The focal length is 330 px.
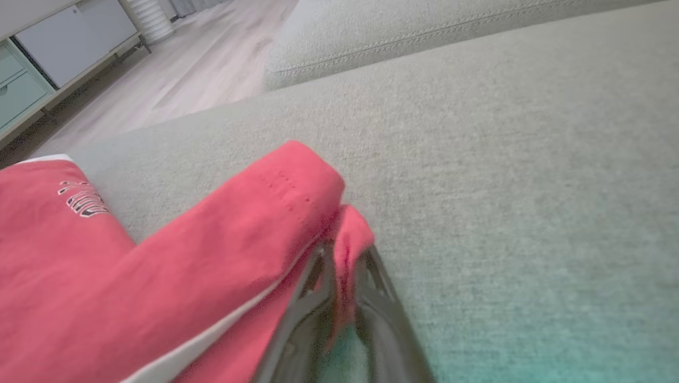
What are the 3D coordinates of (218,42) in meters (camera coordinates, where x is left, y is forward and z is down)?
(0.783, 2.196, -0.953)

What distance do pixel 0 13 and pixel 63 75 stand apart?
56.2 centimetres

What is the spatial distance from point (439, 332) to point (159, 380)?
0.246ft

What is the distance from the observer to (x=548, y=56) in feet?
0.599

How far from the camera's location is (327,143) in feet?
0.566

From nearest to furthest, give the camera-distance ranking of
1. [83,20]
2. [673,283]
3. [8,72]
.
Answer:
[673,283] < [8,72] < [83,20]

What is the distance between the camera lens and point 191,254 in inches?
3.68

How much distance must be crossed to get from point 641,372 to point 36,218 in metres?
0.253

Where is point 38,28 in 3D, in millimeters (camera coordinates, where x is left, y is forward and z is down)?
(1670, 1826, -907)

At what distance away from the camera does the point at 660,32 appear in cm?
17.3

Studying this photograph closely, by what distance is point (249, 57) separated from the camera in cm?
172.3

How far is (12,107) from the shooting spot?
166.1 cm

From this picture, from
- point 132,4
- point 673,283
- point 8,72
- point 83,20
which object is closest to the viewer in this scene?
point 673,283

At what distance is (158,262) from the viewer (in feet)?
0.304

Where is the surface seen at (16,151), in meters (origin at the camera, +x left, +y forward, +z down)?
(1.841, 1.829, -0.229)

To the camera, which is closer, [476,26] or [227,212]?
[227,212]

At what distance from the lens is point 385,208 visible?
0.125 meters

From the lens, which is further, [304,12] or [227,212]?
[304,12]

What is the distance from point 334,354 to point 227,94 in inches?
58.75

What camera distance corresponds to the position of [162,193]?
0.609 feet

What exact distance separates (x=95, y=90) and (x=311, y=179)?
2860mm

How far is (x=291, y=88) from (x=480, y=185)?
0.190 meters

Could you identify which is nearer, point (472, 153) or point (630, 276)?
point (630, 276)
